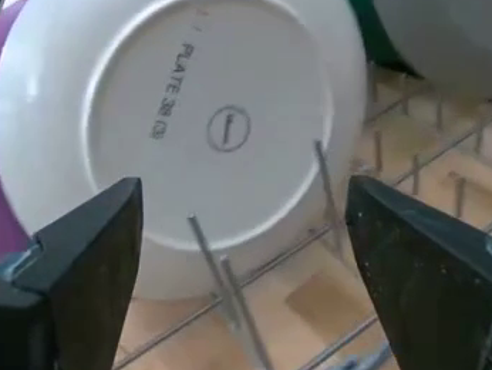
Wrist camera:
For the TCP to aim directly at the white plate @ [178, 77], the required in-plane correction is 0.9 inches left and 0.2 inches up.
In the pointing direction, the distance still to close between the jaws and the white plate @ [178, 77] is 3.6 inches.
